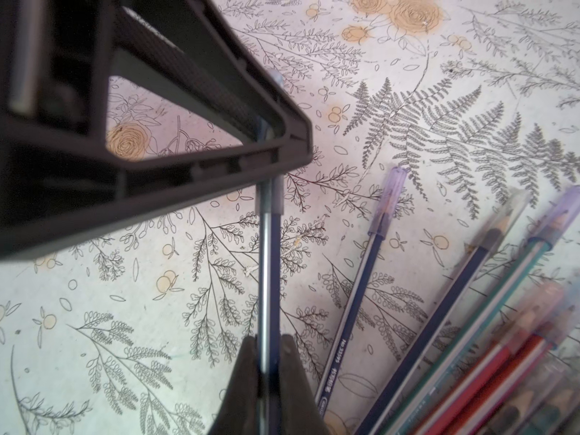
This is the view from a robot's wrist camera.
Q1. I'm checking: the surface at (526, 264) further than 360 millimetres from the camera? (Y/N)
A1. N

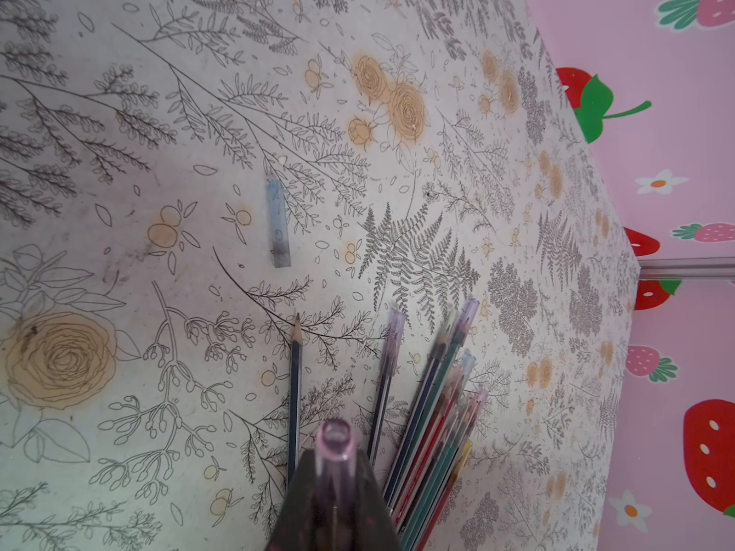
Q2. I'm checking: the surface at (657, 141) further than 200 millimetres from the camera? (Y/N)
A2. Y

